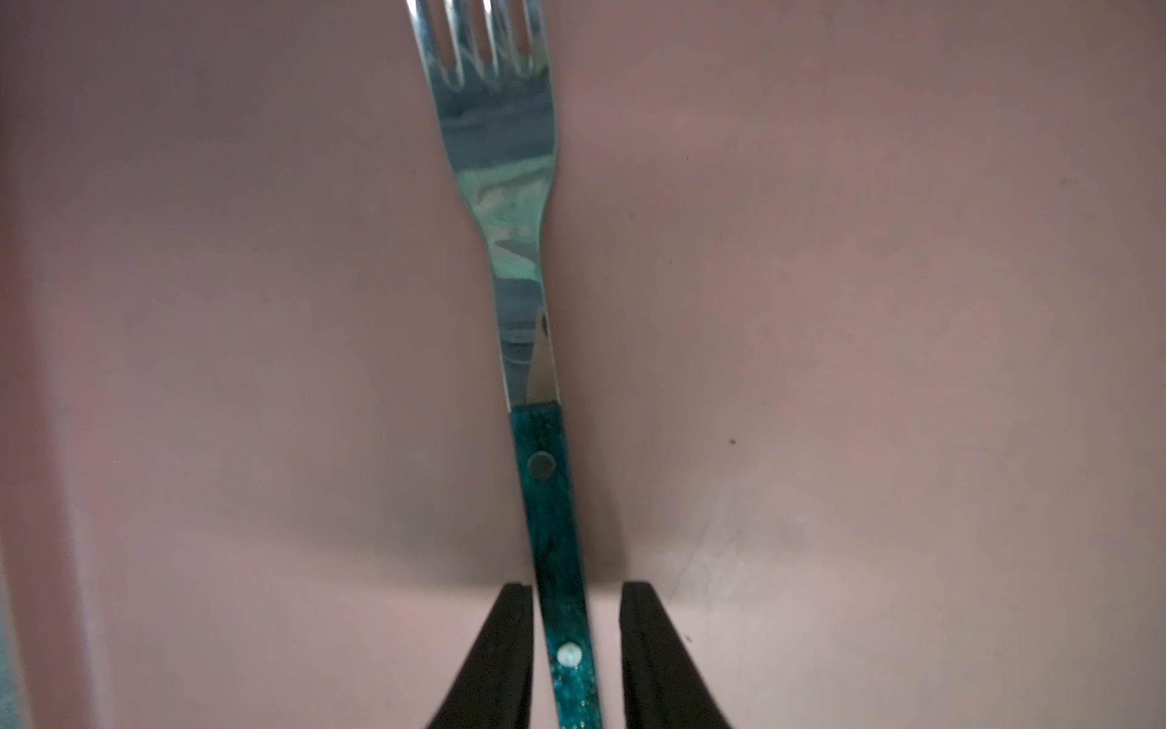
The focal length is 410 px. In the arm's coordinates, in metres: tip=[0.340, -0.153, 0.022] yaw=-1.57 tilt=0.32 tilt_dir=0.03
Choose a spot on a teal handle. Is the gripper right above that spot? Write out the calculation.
Teal handle: at (553, 523)
Going straight down, the gripper lands at: (578, 585)
Error right in the picture ≈ -0.006 m
Error up in the picture ≈ 0.015 m
Picture right, in the arm's axes = (cos(yaw), sin(yaw)) = (cos(-1.57), sin(-1.57)) = (0.001, -1.000)
Picture up, in the arm's axes = (-sin(yaw), cos(yaw)) = (1.000, 0.001)
Move = error right × picture right + error up × picture up = -0.006 × (0.001, -1.000) + 0.015 × (1.000, 0.001) = (0.015, 0.006) m
New position = tip + move = (0.340, -0.153) + (0.015, 0.006) = (0.355, -0.147) m
Length of the move = √(0.015² + 0.006²) = 0.016 m
Lined up (within 0.02 m)? 0.016 < 0.02, so yes
